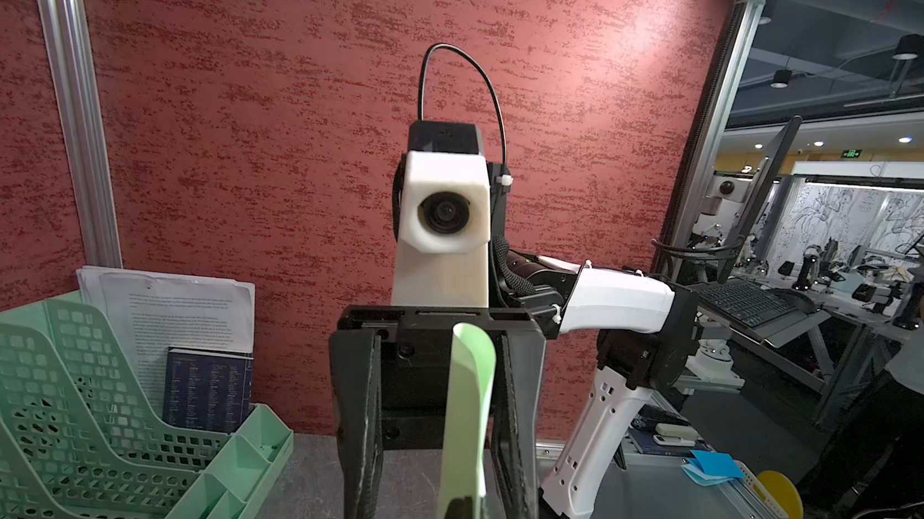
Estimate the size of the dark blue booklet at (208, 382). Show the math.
Real size ≈ 13.0 cm
Opposite edges: (204, 429), (211, 350)
Size in the image = √((211 - 204)² + (429 - 350)²) = 79 px
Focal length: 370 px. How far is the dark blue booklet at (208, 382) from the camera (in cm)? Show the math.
Depth = focal length × real size / size in the image = 370 × 13.0 / 79 = 60.9 cm
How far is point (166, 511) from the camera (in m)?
0.56
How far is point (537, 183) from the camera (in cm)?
69.1
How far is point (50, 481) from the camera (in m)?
0.54
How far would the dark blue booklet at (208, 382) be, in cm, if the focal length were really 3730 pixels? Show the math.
Depth = focal length × real size / size in the image = 3730 × 13.0 / 79 = 613.8 cm
